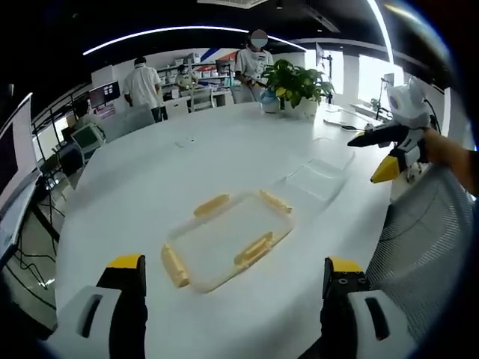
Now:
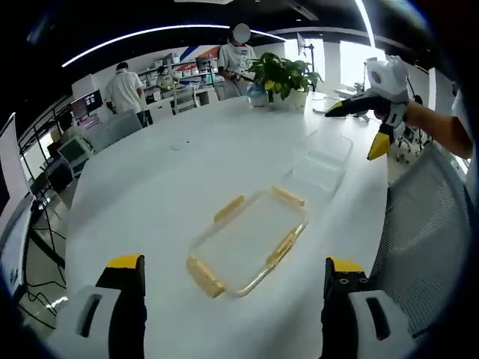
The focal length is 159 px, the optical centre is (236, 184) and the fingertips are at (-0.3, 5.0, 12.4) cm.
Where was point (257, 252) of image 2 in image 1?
[231, 251]
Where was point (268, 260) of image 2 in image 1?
[236, 260]
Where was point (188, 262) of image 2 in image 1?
[163, 251]
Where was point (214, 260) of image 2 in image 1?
[189, 253]
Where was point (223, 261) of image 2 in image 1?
[196, 255]
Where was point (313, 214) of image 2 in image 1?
[301, 222]
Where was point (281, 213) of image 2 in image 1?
[266, 217]
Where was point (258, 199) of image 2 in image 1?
[245, 200]
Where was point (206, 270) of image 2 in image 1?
[175, 259]
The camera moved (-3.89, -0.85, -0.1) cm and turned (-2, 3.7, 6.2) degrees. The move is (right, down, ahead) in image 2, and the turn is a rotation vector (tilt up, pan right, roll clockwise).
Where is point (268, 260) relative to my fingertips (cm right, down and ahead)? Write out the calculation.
In image 1: (236, 260)
Lens distortion: too large to triangulate
Depth: about 16.7 cm
Right of the camera: about 3.7 cm
Down from the camera: about 8.8 cm
Offset = (right, down, depth) - fingertips = (3.7, 8.8, 16.7) - (-0.3, 5.0, 12.4) = (4.0, 3.8, 4.3) cm
Would closing now pinch that exact spot? no
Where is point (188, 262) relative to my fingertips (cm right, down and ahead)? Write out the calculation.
In image 1: (163, 251)
Lens distortion: too large to triangulate
Depth: about 18.6 cm
Right of the camera: about -6.4 cm
Down from the camera: about 10.4 cm
Offset = (right, down, depth) - fingertips = (-6.4, 10.4, 18.6) - (-0.3, 5.0, 12.4) = (-6.1, 5.4, 6.2) cm
Would closing now pinch that exact spot? no
